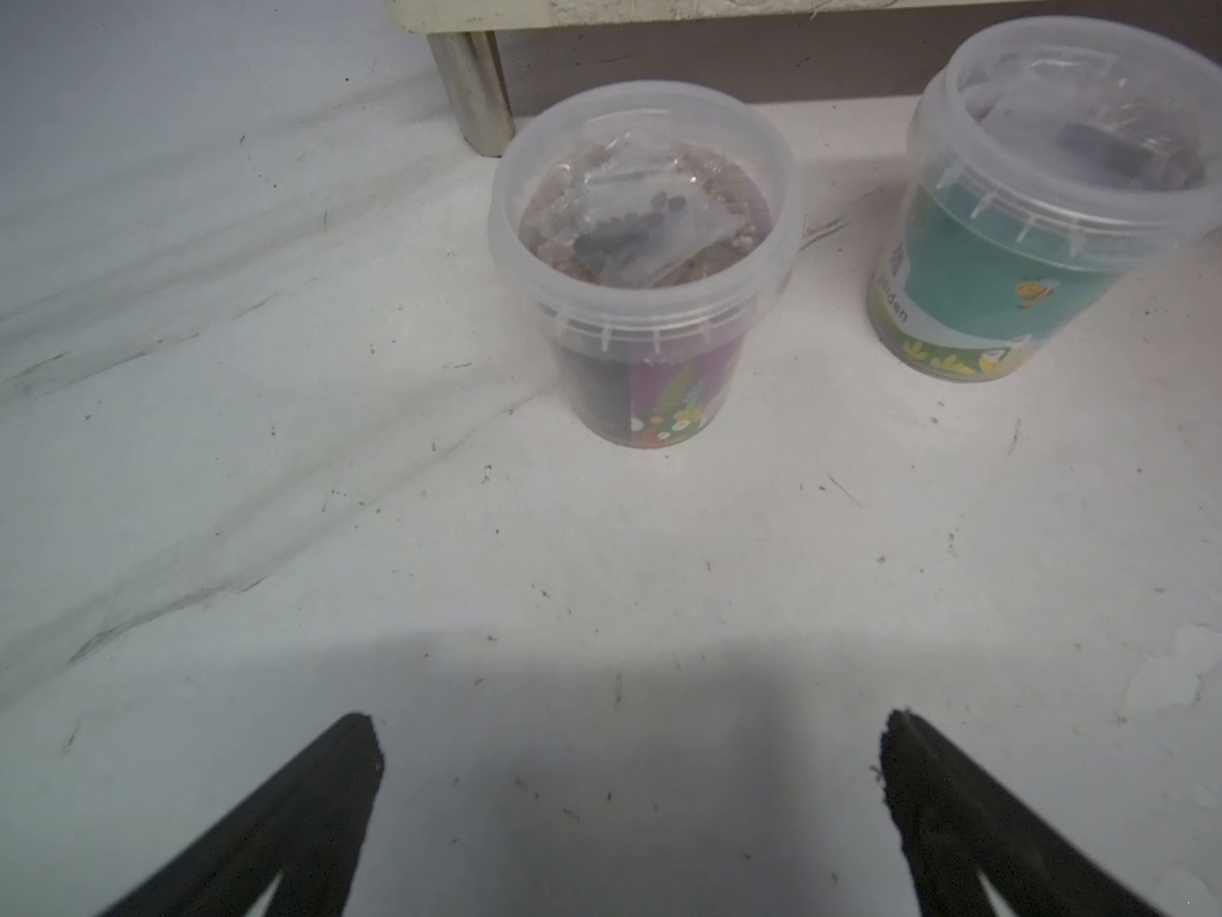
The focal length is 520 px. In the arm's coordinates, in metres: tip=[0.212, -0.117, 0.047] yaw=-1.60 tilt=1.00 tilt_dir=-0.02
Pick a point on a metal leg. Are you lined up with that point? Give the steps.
Metal leg: pixel (467, 52)
Spot straight below the gripper: (638, 750)
Gap right in the image ≈ -0.059 m
Gap up in the image ≈ 0.197 m
Image right, in the arm's axes = (cos(yaw), sin(yaw)) = (cos(-1.60), sin(-1.60)) = (-0.029, -1.000)
Image up, in the arm's axes = (-sin(yaw), cos(yaw)) = (1.000, -0.029)
Move = gap right × image right + gap up × image up = -0.059 × (-0.029, -1.000) + 0.197 × (1.000, -0.029) = (0.199, 0.053) m
Goal = tip + move = (0.212, -0.117) + (0.199, 0.053) = (0.411, -0.064) m
Distance to move = √(0.199² + 0.053²) = 0.206 m
Lined up (within 0.02 m)? 0.206 ≥ 0.02, so no
